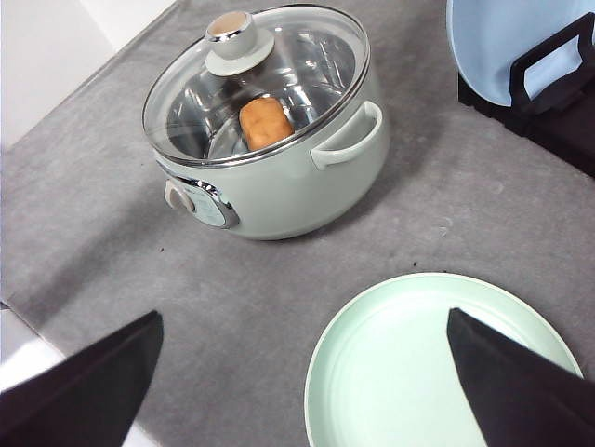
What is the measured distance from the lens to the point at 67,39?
0.806 metres

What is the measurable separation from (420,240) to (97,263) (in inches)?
15.49

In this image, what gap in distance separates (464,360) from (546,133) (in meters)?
0.392

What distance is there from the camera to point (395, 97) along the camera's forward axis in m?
0.549

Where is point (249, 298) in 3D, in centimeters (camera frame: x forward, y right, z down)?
(43.4, -5.8, 7.9)

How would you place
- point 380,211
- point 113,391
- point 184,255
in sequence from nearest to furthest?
1. point 113,391
2. point 380,211
3. point 184,255

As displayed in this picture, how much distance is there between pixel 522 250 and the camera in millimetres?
380

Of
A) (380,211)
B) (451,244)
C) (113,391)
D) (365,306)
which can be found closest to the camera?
(113,391)

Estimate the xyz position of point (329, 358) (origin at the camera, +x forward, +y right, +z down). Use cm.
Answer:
(35.7, 2.0, 11.5)

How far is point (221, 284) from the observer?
0.455m

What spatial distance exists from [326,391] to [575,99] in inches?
15.42

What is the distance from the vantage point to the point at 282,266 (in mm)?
445

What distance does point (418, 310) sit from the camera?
0.366 metres

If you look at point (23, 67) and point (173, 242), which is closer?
point (173, 242)

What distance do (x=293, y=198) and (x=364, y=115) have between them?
0.099m

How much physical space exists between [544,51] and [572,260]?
0.681 feet

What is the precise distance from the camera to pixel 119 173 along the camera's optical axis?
0.629 m

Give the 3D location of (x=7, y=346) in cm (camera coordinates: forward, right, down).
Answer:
(49.3, -34.9, 14.6)

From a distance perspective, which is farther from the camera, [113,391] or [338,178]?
[338,178]

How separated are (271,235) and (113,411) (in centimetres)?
33.4

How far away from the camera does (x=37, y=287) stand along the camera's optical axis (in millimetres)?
536

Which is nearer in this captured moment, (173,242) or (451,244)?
(451,244)

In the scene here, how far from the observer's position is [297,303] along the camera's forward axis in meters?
0.415
